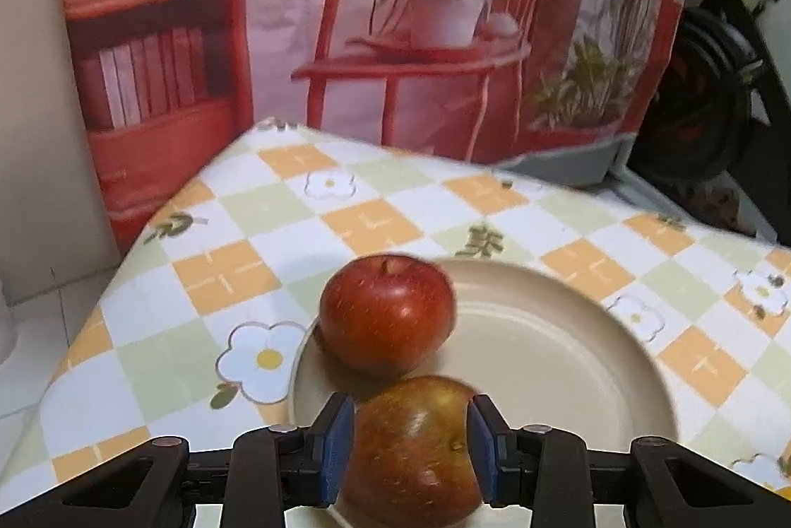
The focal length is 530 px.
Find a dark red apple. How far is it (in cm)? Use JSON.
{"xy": [387, 309], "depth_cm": 23.5}
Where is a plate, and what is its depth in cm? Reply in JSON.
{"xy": [532, 344], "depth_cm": 29.9}
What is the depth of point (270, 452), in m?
0.09
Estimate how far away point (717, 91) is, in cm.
109.7
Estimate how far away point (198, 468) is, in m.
0.09
